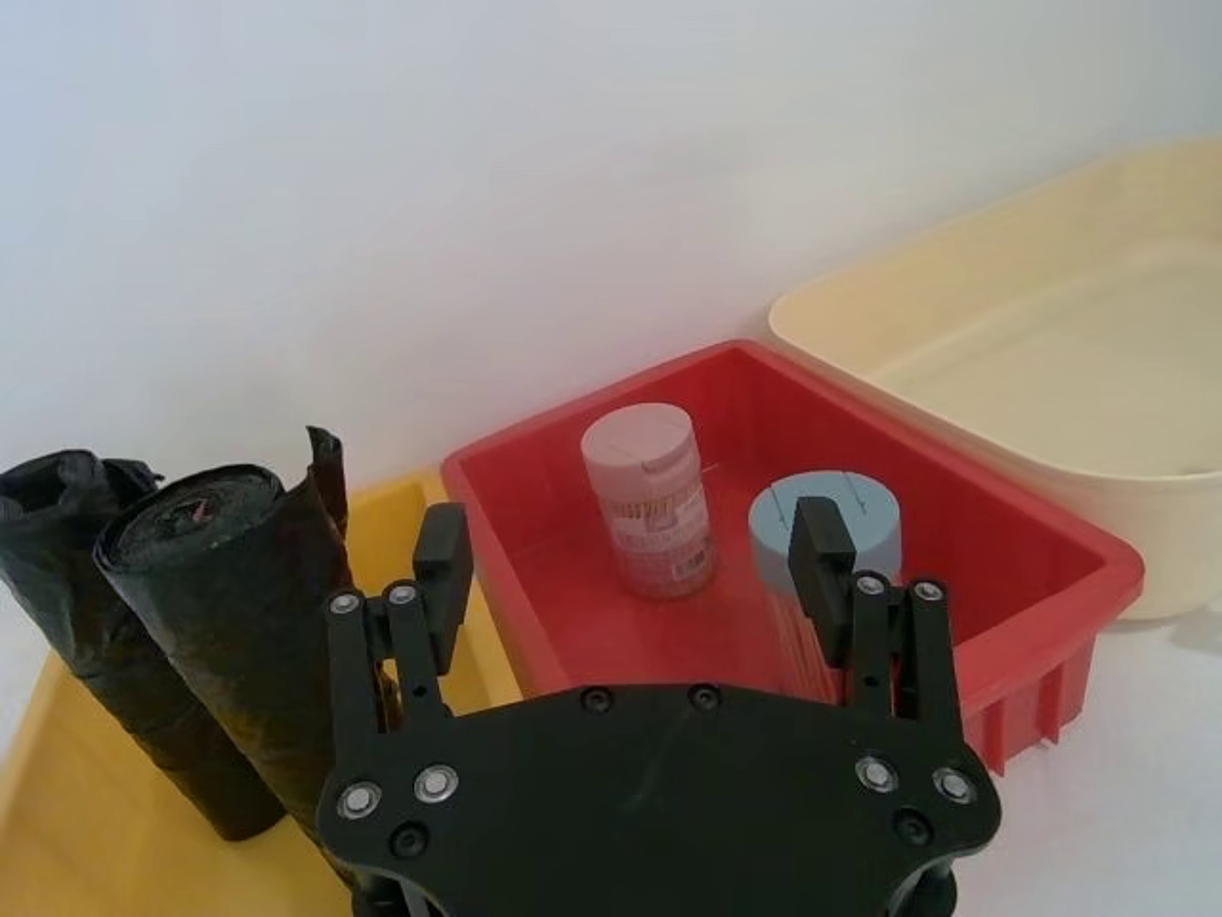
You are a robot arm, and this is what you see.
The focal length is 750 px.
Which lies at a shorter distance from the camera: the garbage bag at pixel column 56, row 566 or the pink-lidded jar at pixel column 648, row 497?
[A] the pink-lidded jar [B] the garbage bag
B
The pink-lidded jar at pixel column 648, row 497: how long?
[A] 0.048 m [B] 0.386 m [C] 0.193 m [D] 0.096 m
D
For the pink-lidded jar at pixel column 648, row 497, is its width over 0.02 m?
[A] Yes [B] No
A
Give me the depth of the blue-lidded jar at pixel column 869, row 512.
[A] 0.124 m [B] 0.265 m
B
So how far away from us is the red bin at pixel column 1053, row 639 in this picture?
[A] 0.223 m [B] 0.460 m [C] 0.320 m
A
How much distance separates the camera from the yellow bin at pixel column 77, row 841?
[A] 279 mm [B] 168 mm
A
